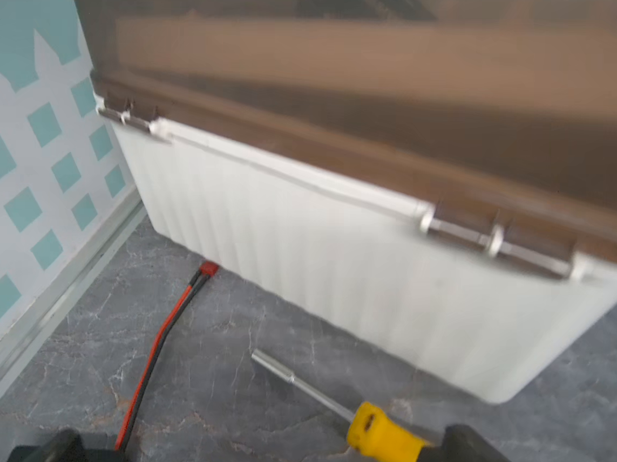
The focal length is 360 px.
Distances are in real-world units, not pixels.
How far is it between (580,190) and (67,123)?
40.0cm

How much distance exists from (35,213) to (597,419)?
460 millimetres

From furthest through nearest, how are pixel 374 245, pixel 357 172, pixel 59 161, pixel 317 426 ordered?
pixel 59 161 → pixel 317 426 → pixel 374 245 → pixel 357 172

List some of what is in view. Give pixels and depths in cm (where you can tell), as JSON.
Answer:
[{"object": "red-black wire", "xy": [160, 336]}, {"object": "yellow-handled screwdriver", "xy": [383, 434], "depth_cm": 20.2}]

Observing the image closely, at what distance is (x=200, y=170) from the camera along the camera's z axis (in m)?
0.23

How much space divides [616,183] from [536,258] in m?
0.04

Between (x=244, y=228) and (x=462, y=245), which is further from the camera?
(x=244, y=228)

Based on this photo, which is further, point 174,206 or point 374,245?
point 174,206

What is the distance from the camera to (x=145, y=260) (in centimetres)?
31.1

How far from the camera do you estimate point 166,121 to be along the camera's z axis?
21.3 centimetres

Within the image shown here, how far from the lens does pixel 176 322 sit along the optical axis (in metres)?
0.27

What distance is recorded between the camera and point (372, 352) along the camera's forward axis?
260mm

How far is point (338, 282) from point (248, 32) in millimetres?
143

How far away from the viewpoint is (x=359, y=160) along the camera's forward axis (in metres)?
0.18

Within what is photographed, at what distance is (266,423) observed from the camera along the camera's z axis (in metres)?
0.22

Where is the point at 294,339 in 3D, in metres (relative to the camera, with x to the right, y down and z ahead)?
(-0.012, 0.075, 0.263)

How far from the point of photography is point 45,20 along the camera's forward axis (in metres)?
0.30

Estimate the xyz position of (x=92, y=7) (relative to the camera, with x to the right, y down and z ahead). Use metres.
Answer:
(-0.137, -0.133, 0.219)
